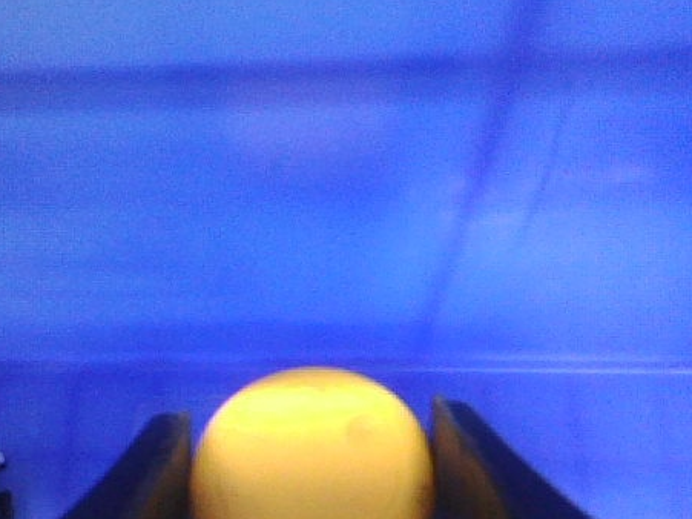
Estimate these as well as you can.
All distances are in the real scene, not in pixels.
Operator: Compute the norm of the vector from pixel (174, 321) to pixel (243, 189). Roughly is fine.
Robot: 6 centimetres
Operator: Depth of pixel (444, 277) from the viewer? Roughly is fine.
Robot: 13 centimetres
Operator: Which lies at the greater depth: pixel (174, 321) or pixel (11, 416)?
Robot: pixel (11, 416)
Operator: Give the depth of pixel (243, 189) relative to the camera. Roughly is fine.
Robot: 10 centimetres
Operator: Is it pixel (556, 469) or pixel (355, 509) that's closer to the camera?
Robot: pixel (355, 509)
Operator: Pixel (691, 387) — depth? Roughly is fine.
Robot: 19 centimetres
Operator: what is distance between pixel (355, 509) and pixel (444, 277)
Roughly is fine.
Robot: 5 centimetres
